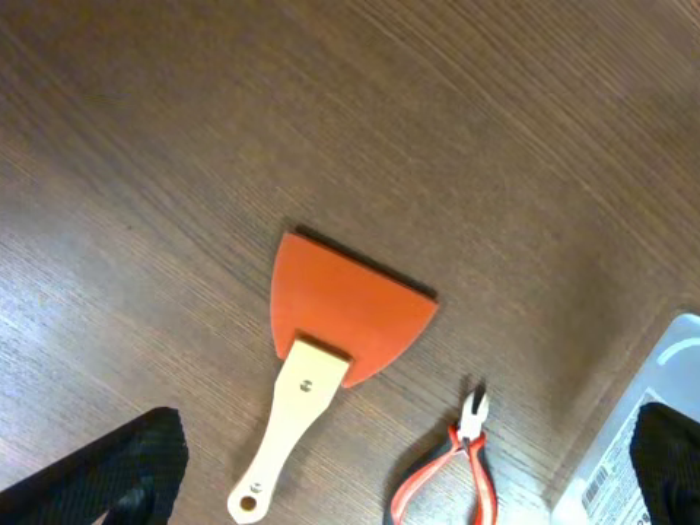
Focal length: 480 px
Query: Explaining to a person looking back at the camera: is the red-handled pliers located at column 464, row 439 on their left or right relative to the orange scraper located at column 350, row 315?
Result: left
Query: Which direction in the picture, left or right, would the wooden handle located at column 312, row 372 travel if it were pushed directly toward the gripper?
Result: right
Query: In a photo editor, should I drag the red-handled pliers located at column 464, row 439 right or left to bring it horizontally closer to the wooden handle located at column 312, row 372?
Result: left
